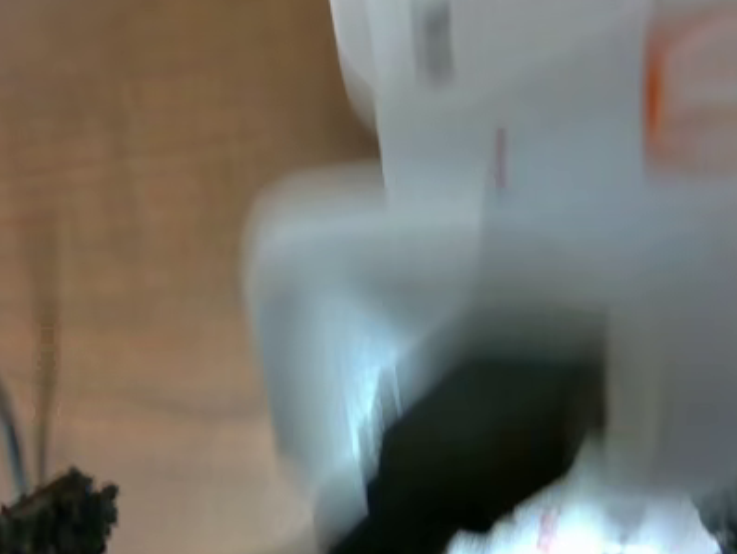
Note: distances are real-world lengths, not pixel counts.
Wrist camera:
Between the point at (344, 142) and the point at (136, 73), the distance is 59 mm.
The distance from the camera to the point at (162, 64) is 147 mm.
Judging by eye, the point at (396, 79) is 96 mm from the camera.
